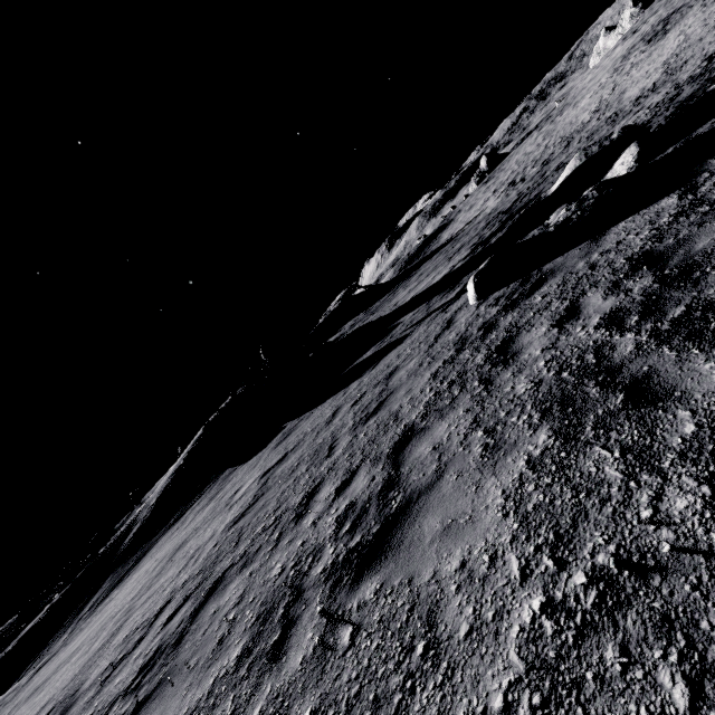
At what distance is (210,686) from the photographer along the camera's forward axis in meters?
3.91

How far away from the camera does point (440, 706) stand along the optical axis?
2.12m

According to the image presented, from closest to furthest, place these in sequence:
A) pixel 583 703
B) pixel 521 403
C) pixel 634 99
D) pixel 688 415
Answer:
pixel 583 703 < pixel 688 415 < pixel 521 403 < pixel 634 99

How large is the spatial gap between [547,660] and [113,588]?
18056mm

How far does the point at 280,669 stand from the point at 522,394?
3731mm

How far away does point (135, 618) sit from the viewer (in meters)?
8.12

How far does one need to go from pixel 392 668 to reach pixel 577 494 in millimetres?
1817

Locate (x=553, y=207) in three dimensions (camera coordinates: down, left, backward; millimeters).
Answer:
(-5139, -6706, -12227)

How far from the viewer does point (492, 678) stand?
6.70 ft

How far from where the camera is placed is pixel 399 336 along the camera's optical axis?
1322 centimetres

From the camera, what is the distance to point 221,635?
4.63 metres

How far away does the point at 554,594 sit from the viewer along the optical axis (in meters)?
2.17

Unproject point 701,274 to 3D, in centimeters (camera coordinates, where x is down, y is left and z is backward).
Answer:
(-87, -358, -373)

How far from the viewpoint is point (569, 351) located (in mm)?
4273

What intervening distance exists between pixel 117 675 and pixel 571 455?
8.07 metres

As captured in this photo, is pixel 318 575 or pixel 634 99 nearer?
pixel 318 575

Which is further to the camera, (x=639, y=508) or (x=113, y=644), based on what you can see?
(x=113, y=644)

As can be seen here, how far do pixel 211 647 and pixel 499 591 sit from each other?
4.12 meters

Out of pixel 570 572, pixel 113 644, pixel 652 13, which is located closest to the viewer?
pixel 570 572

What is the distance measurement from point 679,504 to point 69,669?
13.2 m

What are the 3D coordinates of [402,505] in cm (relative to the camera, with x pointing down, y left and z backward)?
(170, -52, -409)

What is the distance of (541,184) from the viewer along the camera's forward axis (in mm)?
24422

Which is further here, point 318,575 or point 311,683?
point 318,575
